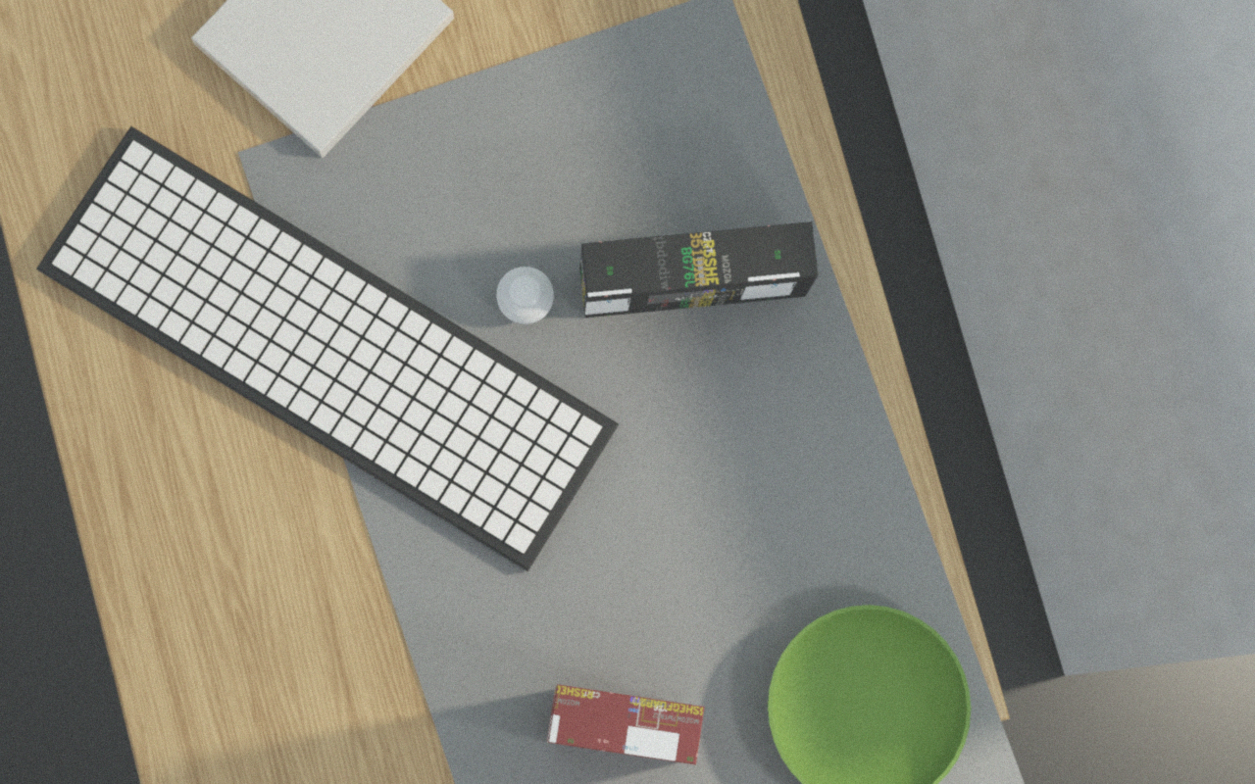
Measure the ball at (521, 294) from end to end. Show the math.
Real size ≈ 4.2 cm
Opposite edges: (497, 294), (553, 294)
Size in pixels = 553 - 497 = 56 px
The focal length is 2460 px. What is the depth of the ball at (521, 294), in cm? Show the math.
Depth = focal length * real size / size in pixels = 2460 * 4.2 / 56 = 184.5 cm
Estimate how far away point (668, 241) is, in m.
1.793
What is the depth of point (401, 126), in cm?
188.8
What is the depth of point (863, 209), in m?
2.789
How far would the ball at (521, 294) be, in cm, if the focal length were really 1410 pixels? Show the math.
Depth = focal length * real size / size in pixels = 1410 * 4.2 / 56 = 105.8 cm
